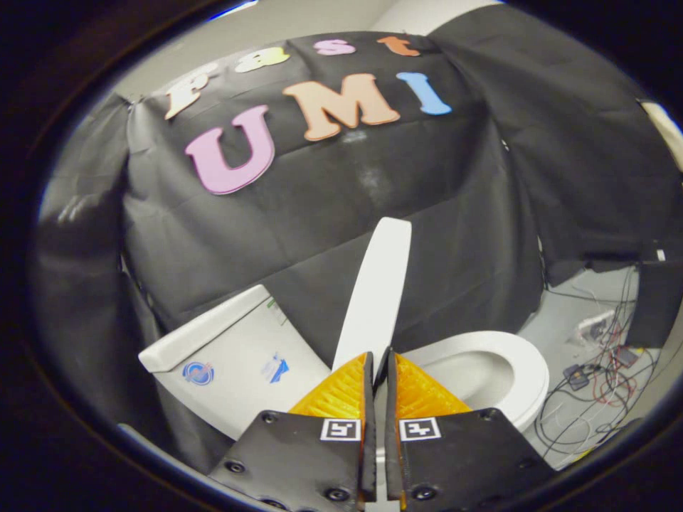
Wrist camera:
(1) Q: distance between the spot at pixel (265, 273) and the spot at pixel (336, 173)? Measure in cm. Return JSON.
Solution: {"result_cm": 40.3}
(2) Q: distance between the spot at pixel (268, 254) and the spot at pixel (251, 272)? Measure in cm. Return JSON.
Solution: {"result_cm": 8.1}
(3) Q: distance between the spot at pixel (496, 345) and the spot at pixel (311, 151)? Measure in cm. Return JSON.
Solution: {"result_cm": 75.6}
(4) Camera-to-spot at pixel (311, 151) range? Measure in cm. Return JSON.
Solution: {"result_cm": 65.7}
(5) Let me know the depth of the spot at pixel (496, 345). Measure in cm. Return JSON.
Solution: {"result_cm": 32.4}
